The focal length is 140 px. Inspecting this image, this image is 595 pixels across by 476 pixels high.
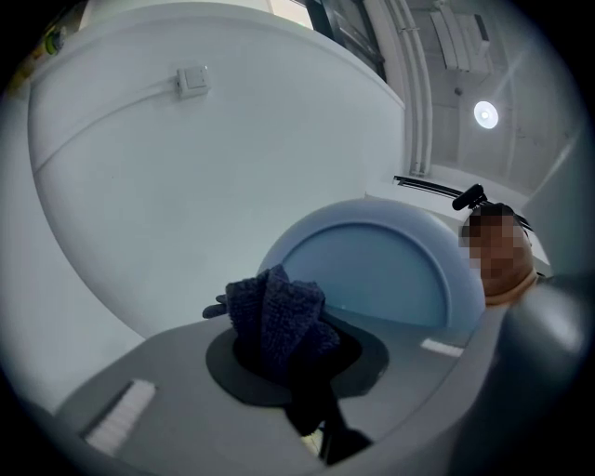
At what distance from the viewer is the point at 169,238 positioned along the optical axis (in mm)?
348

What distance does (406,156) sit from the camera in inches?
82.35

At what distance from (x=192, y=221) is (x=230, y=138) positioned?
0.296 metres

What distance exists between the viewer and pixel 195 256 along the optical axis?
1.385ft

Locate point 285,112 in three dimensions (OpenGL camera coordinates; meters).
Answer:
(-0.032, 0.503, -0.461)

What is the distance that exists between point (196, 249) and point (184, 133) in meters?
0.367

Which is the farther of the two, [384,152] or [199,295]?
[384,152]

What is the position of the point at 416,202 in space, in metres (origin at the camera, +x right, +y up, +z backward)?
(1.023, 0.284, -0.936)

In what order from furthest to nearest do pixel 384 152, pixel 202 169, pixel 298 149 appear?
1. pixel 384 152
2. pixel 298 149
3. pixel 202 169

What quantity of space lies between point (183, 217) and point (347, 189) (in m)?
0.952

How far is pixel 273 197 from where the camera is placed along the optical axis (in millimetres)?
569

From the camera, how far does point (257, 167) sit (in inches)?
18.89

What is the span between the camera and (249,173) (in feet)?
1.529

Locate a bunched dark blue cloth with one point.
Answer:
[276,314]

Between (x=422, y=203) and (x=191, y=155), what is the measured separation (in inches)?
58.62

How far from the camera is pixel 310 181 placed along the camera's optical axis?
675mm

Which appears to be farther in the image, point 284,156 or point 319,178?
point 319,178

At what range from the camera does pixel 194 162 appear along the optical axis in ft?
1.102
